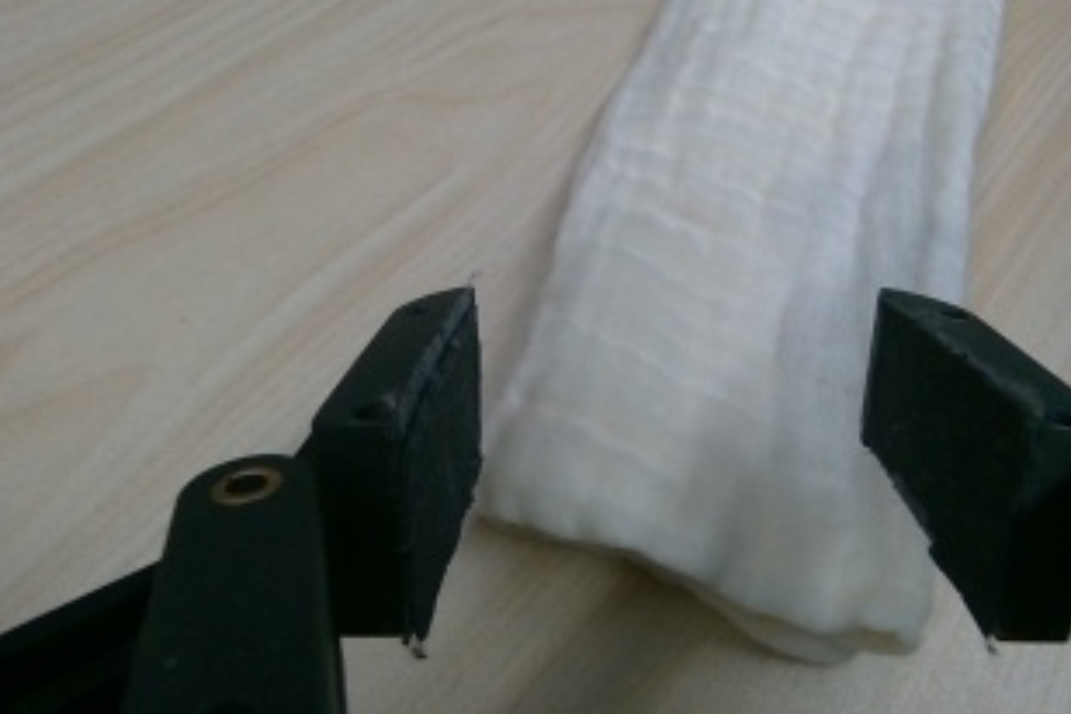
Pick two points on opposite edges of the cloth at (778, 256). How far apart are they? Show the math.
Actual size: about 8.1 cm
Edge pixels: (559, 231), (965, 279)
Size in pixels = sqrt((965 - 559)^2 + (279 - 231)^2) = 409 px
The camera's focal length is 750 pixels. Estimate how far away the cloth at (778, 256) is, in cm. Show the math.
Distance from the camera = focal length * actual size / size in pixels = 750 * 8.1 / 409 = 14.9 cm
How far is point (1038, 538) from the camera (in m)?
0.069
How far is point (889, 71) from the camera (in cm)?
18.1
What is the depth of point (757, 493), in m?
0.113
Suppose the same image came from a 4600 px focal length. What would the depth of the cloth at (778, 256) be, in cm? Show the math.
Distance from the camera = focal length * actual size / size in pixels = 4600 * 8.1 / 409 = 91.1 cm
